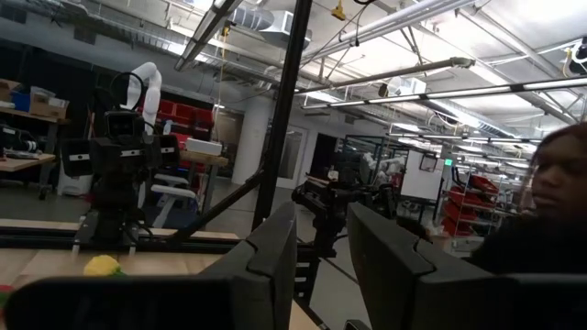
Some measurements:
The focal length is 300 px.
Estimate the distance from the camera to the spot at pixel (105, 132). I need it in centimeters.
54 centimetres
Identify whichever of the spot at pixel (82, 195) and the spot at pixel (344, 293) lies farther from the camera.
The spot at pixel (82, 195)
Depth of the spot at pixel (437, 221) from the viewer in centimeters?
450 centimetres
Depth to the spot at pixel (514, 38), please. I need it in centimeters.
308 centimetres
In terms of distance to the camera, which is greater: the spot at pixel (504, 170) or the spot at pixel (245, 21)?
The spot at pixel (504, 170)
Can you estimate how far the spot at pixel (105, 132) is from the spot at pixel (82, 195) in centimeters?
415 centimetres
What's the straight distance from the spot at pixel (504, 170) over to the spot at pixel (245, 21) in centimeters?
457 centimetres
